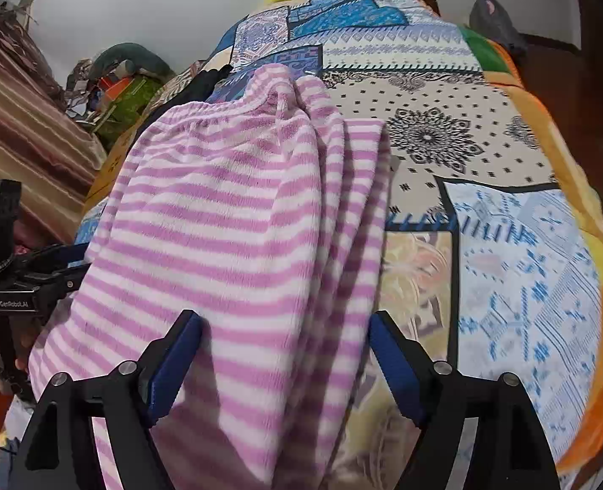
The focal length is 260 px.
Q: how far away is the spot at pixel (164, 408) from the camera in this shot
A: Around 6.4 centimeters.
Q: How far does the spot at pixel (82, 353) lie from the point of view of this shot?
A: Around 10.9 centimeters.
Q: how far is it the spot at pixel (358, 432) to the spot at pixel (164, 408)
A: Around 8.7 centimeters.
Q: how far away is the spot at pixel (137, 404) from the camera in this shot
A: Around 5.4 centimeters.
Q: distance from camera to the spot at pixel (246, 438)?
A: Around 7.9 centimeters.
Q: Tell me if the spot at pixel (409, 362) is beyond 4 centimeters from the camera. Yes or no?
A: Yes.
